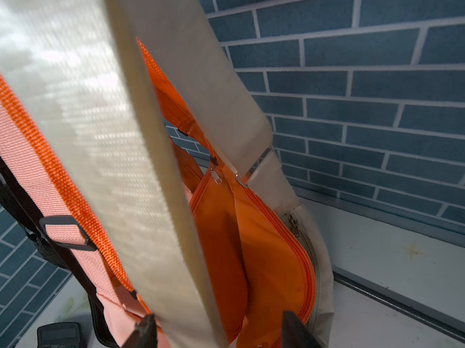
For a student exercise: find the displacement, in the gripper frame, from the fingertips to the long cream strap at (55,37). (Unit: centimeters) Leave out the unit. Positive means right and down and forward.
(-3.5, -9.5, -0.4)

